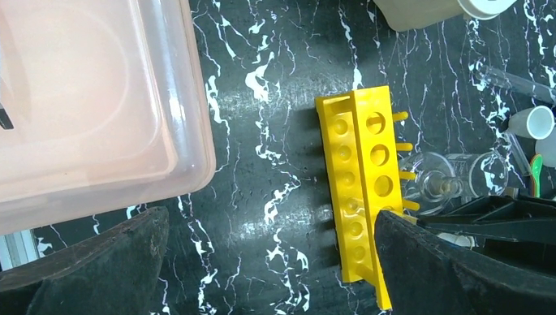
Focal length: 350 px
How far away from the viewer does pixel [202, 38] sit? The depth is 39 centimeters.
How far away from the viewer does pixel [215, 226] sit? The depth is 40 centimeters.
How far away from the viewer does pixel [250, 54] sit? The depth is 40 centimeters.
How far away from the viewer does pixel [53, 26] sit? The depth is 16 centimeters.
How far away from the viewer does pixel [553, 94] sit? The depth is 52 centimeters.
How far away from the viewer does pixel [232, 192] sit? The depth is 40 centimeters.
